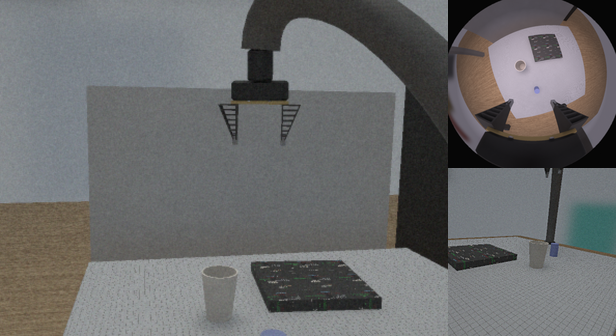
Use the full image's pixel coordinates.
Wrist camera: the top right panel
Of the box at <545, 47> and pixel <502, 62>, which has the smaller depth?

box at <545, 47>

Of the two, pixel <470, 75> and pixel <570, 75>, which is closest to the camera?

pixel <570, 75>

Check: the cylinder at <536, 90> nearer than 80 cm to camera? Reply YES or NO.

YES.

